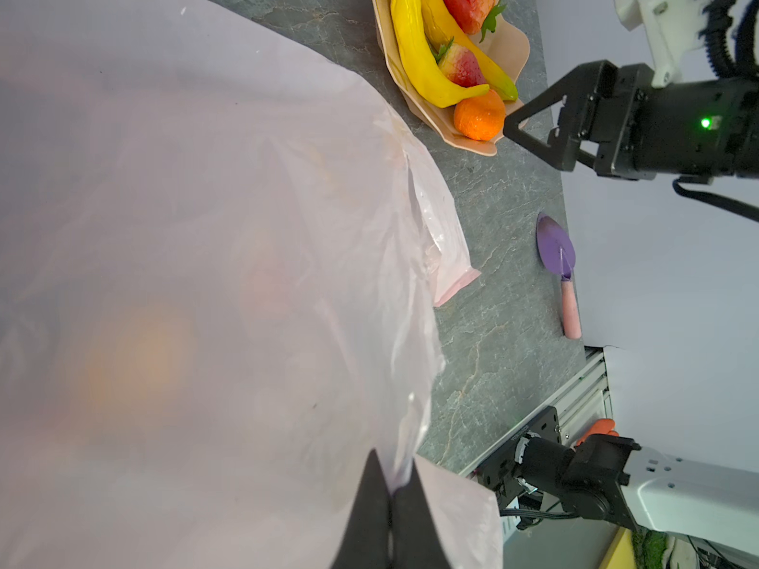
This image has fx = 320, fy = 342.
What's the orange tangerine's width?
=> ~5.6cm.
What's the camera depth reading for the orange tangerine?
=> ~34.5cm.
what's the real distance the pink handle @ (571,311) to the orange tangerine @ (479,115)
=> ~39.0cm.
